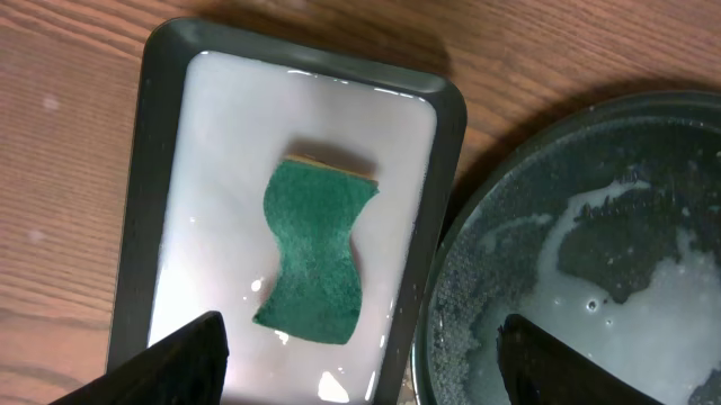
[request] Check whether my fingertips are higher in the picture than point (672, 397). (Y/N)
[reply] Y.
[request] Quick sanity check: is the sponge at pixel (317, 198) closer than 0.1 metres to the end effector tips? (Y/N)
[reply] N.
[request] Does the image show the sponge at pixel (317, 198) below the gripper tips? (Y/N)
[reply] N.
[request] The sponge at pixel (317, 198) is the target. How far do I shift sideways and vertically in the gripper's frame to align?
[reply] Left 0.028 metres and down 0.025 metres.
